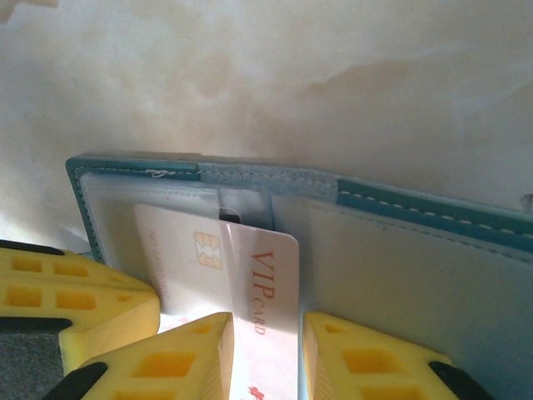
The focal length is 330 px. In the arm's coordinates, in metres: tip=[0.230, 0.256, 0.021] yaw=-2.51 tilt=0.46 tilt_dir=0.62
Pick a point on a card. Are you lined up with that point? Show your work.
Card: at (250, 250)
Going straight down, the gripper lands at: (270, 324)
Offset right in the picture ≈ -0.006 m
Offset up in the picture ≈ 0.023 m
Picture right, in the arm's axes = (cos(yaw), sin(yaw)) = (cos(-2.51), sin(-2.51)) = (-0.807, -0.590)
Picture up, in the arm's axes = (-sin(yaw), cos(yaw)) = (0.590, -0.807)
Move = offset right × picture right + offset up × picture up = -0.006 × (-0.807, -0.590) + 0.023 × (0.590, -0.807) = (0.018, -0.015) m
New position = tip + move = (0.230, 0.256) + (0.018, -0.015) = (0.248, 0.241) m
Length of the move = √(0.018² + (-0.015)²) = 0.023 m
Lined up (within 0.02 m)? 0.023 ≥ 0.02, so no
